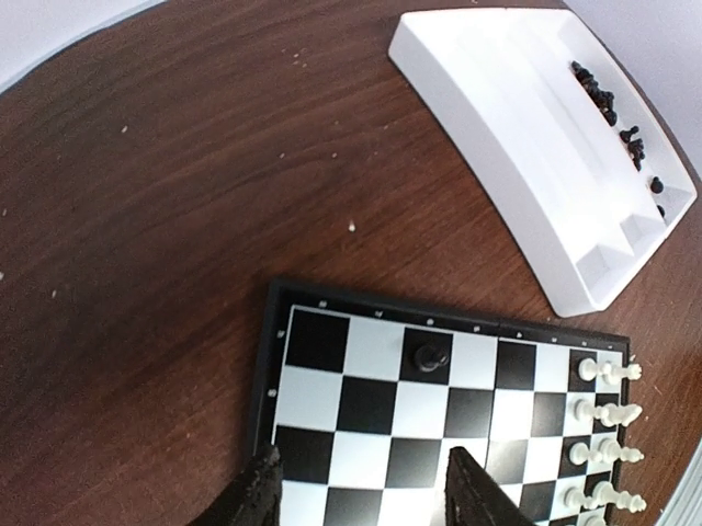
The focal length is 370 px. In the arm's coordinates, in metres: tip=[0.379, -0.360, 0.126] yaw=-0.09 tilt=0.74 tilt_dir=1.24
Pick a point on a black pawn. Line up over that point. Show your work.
Black pawn: pixel (430, 358)
Spot straight below the gripper: (323, 424)
Gap right in the picture ~ 0.058 m
Gap up in the picture ~ 0.036 m
Picture right, in the arm's axes = (cos(yaw), sin(yaw)) = (cos(-0.09), sin(-0.09)) = (0.996, -0.090)
Picture up, in the arm's axes = (-sin(yaw), cos(yaw)) = (0.090, 0.996)
Move = gap right * picture right + gap up * picture up = 0.058 * (0.996, -0.090) + 0.036 * (0.090, 0.996) = (0.061, 0.031) m
Target = tip + move = (0.379, -0.360) + (0.061, 0.031) = (0.440, -0.329) m
Distance to move = sqrt(0.061**2 + 0.031**2) = 0.068 m
Lined up before moving (within 0.02 m)? 0.068 >= 0.02, so no
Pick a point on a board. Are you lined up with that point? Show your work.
Board: pixel (364, 426)
Spot straight below the gripper: (323, 424)
Gap right in the picture ~ 0.022 m
Gap up in the picture ~ -0.001 m
Picture right, in the arm's axes = (cos(yaw), sin(yaw)) = (cos(-0.09), sin(-0.09)) = (0.996, -0.090)
Picture up, in the arm's axes = (-sin(yaw), cos(yaw)) = (0.090, 0.996)
Move = gap right * picture right + gap up * picture up = 0.022 * (0.996, -0.090) + (-0.001) * (0.090, 0.996) = (0.022, -0.003) m
Target = tip + move = (0.379, -0.360) + (0.022, -0.003) = (0.401, -0.363) m
Distance to move = sqrt(0.022**2 + (-0.003)**2) = 0.022 m
Lined up (within 0.02 m)? 0.022 >= 0.02, so no
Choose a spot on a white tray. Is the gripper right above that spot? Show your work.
White tray: pixel (488, 70)
Spot straight below the gripper: (323, 424)
Gap right in the picture ~ 0.138 m
Gap up in the picture ~ 0.291 m
Picture right, in the arm's axes = (cos(yaw), sin(yaw)) = (cos(-0.09), sin(-0.09)) = (0.996, -0.090)
Picture up, in the arm's axes = (-sin(yaw), cos(yaw)) = (0.090, 0.996)
Move = gap right * picture right + gap up * picture up = 0.138 * (0.996, -0.090) + 0.291 * (0.090, 0.996) = (0.164, 0.277) m
Target = tip + move = (0.379, -0.360) + (0.164, 0.277) = (0.543, -0.083) m
Distance to move = sqrt(0.164**2 + 0.277**2) = 0.322 m
Lined up (within 0.02 m)? 0.322 >= 0.02, so no
